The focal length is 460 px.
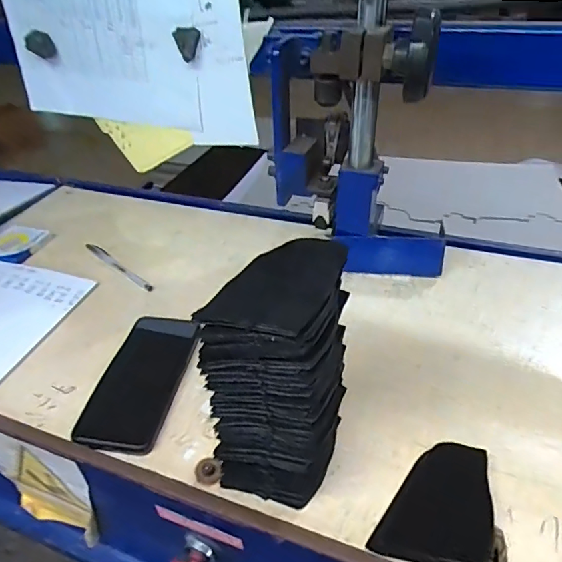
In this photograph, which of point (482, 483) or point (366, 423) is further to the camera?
point (366, 423)

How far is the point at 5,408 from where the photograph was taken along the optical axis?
0.435 metres

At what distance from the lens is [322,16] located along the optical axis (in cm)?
52.9

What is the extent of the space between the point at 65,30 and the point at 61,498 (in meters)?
0.603

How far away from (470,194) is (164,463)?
1392mm

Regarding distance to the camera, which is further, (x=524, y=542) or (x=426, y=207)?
(x=426, y=207)

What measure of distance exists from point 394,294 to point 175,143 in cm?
37.1

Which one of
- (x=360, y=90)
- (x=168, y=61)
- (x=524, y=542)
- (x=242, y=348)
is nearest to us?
(x=242, y=348)

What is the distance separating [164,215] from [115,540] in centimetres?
41.5

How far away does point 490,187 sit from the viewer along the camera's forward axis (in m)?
1.515

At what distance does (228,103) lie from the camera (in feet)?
1.976

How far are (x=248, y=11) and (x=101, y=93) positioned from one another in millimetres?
243

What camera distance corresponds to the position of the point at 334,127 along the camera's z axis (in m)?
0.549

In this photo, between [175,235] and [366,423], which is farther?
[175,235]

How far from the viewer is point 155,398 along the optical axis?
0.530 m

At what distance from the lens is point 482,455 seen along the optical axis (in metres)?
0.380

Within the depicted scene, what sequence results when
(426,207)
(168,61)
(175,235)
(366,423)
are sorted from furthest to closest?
(426,207)
(175,235)
(168,61)
(366,423)

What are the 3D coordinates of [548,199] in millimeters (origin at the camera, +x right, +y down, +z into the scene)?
(841, -257, 1486)

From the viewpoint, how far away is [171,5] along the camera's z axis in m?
0.568

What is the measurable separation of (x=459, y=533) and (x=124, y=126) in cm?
64.6

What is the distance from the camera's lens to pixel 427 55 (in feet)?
1.296

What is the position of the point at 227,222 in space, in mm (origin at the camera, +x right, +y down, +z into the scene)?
(-77, -84, 669)

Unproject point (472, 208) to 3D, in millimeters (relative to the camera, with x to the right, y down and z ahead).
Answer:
(612, -231, 1504)
